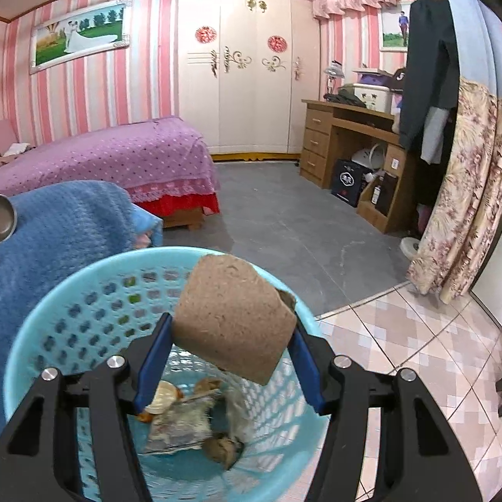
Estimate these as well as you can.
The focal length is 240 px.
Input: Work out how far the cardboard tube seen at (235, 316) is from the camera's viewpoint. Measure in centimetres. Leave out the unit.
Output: 9.7
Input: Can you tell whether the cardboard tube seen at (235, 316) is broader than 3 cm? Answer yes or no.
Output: yes
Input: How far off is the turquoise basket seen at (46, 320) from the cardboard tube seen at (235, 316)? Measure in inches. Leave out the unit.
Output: 7.3
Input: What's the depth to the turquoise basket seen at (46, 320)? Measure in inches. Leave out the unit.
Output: 6.5
